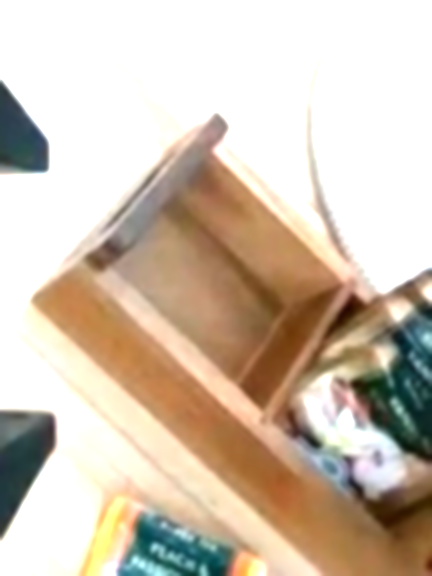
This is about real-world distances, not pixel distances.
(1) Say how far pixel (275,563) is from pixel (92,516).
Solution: 7.6 centimetres
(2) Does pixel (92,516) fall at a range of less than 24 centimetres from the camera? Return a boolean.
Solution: false
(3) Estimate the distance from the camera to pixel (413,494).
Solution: 34.0 centimetres
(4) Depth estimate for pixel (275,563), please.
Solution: 34.8 centimetres
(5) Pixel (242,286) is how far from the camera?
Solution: 36.2 centimetres
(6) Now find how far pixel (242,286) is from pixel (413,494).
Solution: 10.0 centimetres
